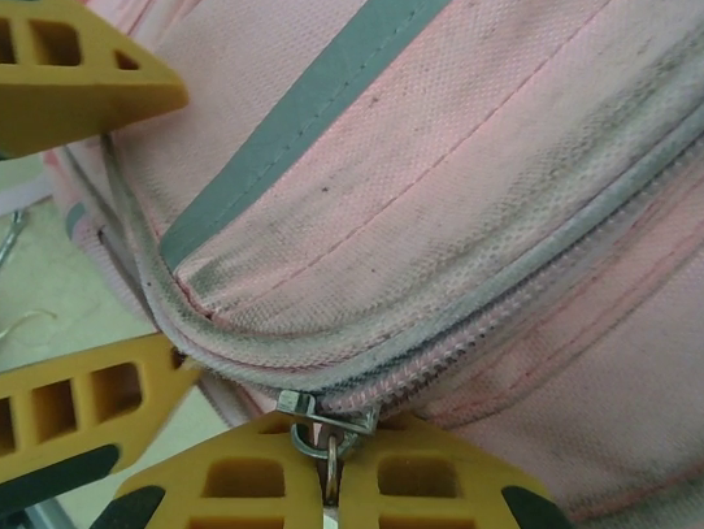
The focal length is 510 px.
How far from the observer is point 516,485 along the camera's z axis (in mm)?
66

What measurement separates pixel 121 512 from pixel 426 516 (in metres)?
0.036

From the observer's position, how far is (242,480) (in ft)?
0.244

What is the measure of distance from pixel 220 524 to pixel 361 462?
2.1 cm

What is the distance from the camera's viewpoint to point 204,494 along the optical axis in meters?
0.065

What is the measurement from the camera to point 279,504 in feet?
0.202

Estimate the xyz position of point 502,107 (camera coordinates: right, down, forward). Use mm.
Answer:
(32, -33, 106)

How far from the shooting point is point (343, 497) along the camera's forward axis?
6.4cm

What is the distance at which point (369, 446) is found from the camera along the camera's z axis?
0.248 ft

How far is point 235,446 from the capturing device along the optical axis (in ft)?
0.247

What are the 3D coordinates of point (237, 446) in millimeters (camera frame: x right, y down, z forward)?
(-17, 27, 75)

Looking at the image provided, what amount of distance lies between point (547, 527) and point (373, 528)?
0.064 ft

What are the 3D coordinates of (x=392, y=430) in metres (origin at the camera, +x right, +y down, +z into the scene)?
(0.006, 0.026, 0.081)

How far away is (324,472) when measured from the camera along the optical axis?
0.229 ft

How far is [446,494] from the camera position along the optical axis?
7.2 cm

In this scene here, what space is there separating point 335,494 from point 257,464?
0.012 m
